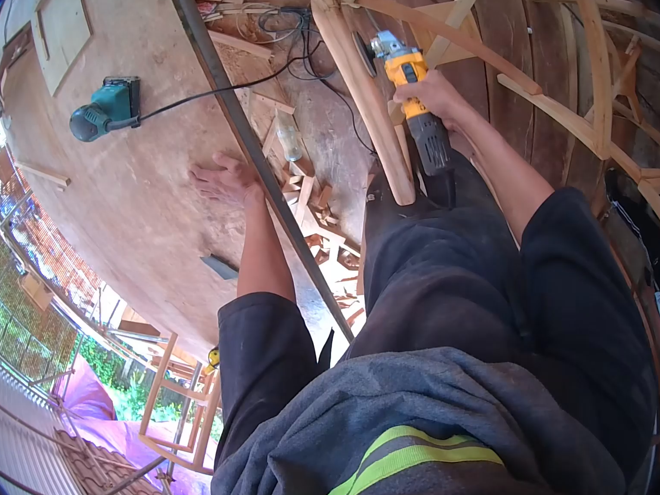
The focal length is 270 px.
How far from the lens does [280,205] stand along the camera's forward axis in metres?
0.56

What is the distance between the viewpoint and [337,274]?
5.727 feet

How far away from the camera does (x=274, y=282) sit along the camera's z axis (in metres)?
0.36

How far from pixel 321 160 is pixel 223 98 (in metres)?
0.90

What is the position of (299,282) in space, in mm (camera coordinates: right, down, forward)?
(-83, 97, 718)

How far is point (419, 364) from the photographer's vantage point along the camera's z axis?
13.8cm

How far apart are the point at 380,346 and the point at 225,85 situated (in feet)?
1.57

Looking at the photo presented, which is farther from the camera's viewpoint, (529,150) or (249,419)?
(529,150)

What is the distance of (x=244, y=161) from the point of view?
0.45 m

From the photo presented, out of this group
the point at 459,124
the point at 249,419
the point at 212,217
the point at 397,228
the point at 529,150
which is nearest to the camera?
the point at 249,419

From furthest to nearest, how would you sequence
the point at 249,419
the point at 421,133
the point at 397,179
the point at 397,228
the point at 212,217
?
the point at 397,228 > the point at 212,217 > the point at 397,179 > the point at 421,133 > the point at 249,419

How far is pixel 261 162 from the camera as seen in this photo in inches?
19.77

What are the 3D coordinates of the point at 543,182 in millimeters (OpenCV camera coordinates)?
(278, -83, 253)

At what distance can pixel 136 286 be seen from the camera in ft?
3.02

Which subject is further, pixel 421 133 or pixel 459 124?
pixel 421 133

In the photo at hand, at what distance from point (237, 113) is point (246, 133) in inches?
1.83

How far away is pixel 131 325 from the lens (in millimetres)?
2135

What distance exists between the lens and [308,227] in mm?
1454

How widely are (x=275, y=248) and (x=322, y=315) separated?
487mm

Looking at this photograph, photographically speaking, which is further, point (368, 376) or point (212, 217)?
point (212, 217)

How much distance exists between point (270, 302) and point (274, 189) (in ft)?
0.95

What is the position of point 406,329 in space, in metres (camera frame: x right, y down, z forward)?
(0.080, 0.086, 0.260)

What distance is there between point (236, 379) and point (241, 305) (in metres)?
0.10
